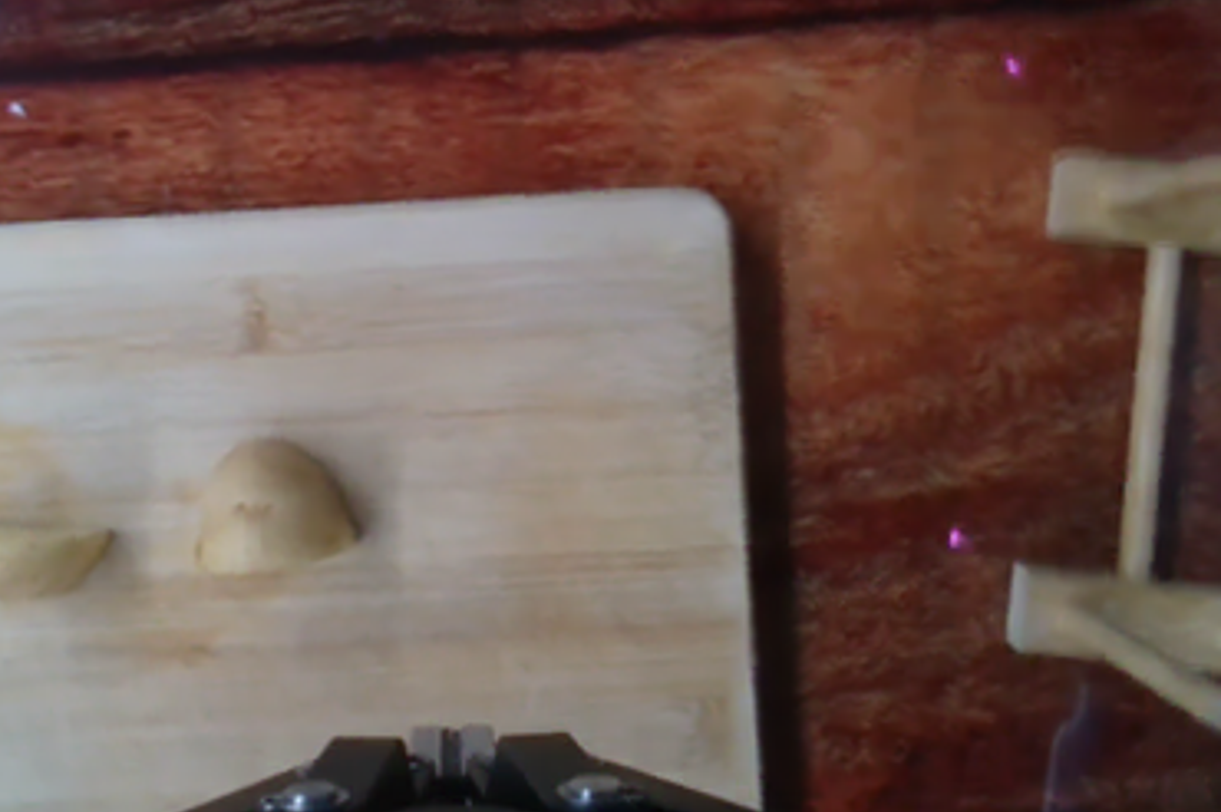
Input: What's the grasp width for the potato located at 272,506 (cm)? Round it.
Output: 4 centimeters.
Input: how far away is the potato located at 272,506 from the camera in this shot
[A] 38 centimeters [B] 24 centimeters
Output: [A]
